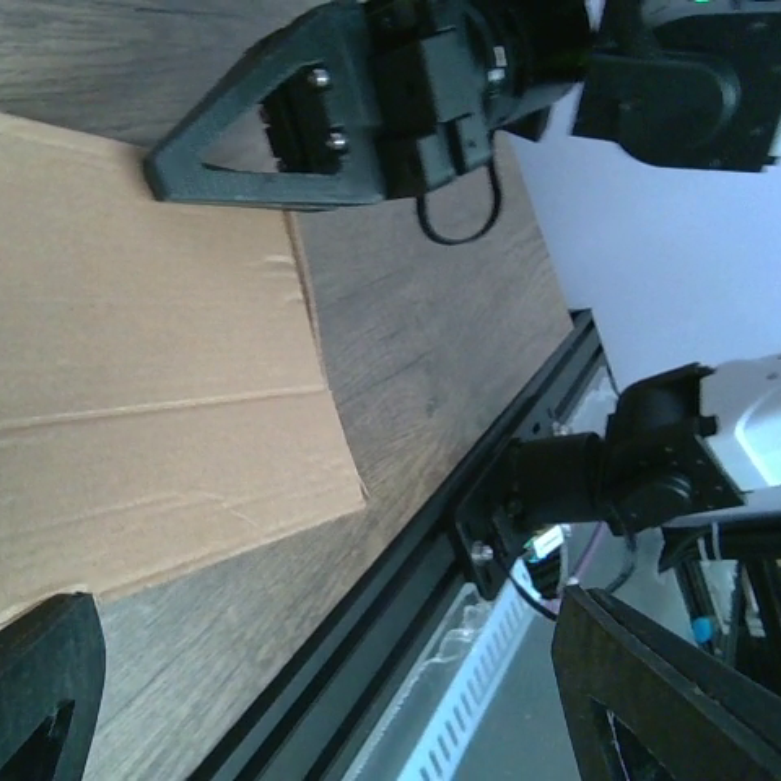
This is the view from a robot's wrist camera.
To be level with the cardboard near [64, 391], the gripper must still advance 0.09 meters.
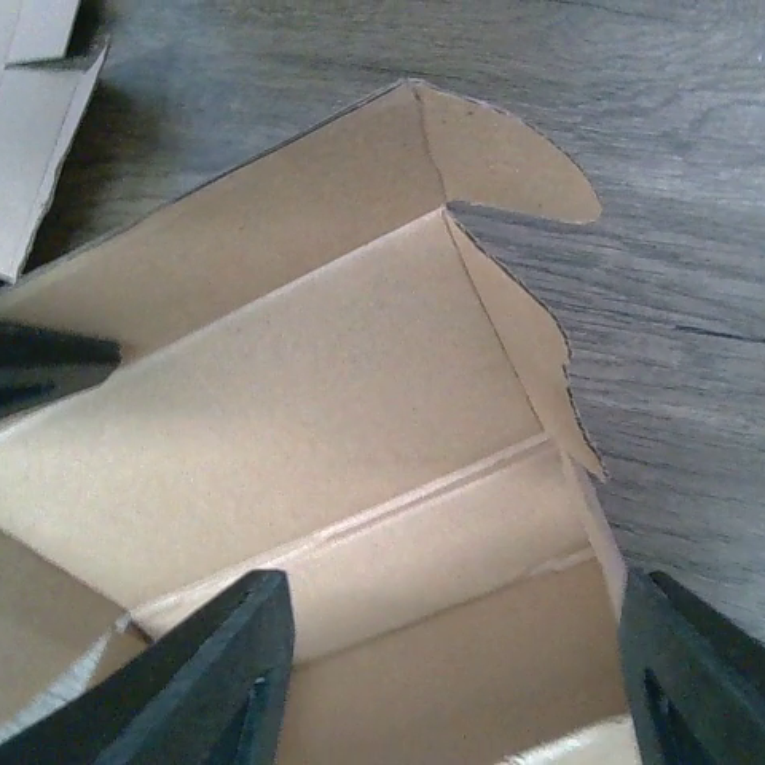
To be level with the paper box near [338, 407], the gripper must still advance 0.10 meters.
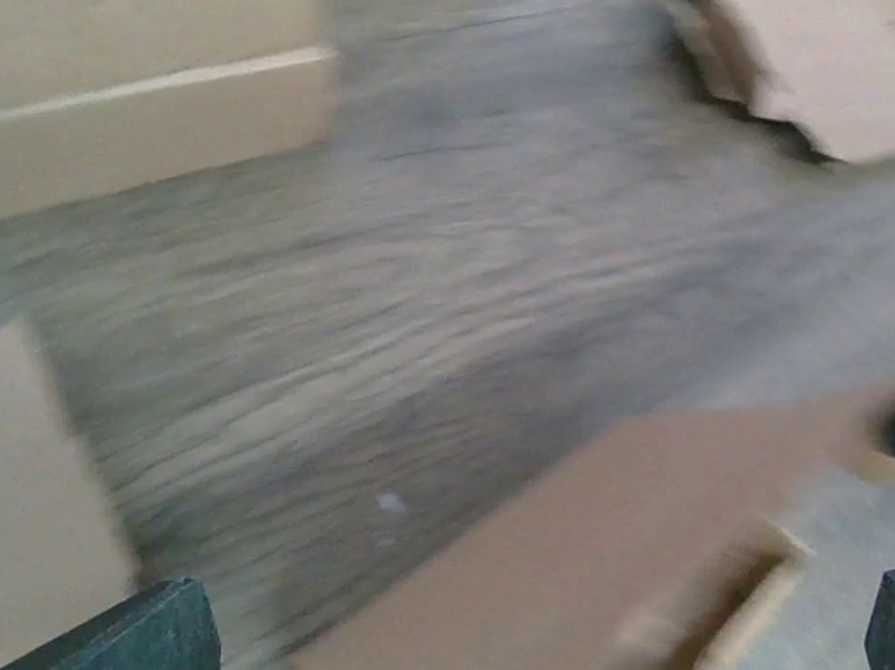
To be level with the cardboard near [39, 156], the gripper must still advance 0.25 meters.
